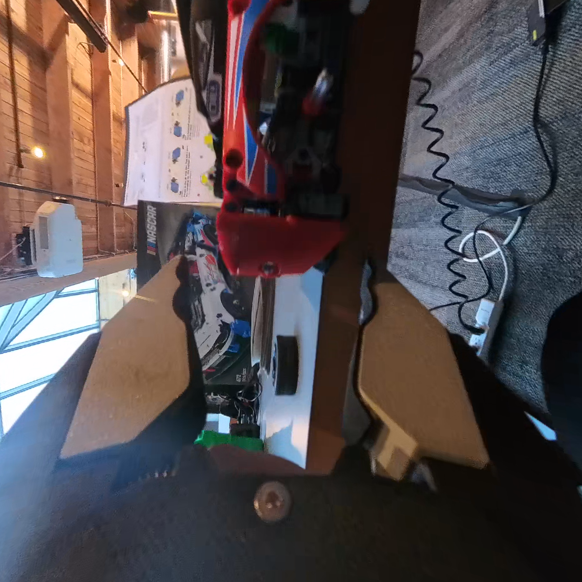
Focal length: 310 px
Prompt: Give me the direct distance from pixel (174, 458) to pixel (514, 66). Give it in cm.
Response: I'd say 125.7 cm.

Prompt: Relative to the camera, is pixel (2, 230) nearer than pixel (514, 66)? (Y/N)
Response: N.

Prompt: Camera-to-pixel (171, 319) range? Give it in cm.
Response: 9.2 cm, roughly.

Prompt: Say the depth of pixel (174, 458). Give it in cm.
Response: It's about 7.0 cm away.

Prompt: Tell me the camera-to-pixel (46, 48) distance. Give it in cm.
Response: It's 375.7 cm away.

